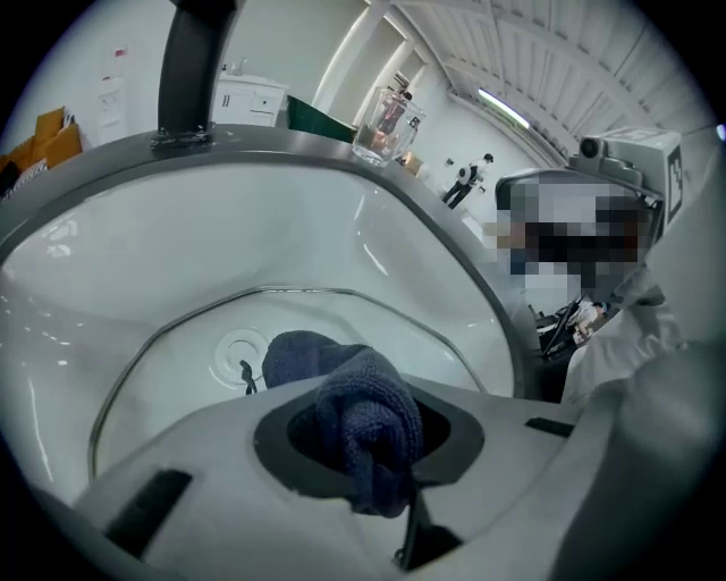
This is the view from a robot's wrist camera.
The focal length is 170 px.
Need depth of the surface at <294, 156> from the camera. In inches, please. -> 5.3 in.
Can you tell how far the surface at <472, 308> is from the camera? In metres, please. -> 0.203 m.
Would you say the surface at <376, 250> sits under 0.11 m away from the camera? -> No.
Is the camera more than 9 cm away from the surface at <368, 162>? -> Yes.
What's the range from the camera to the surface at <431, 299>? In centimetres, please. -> 23.9 cm.
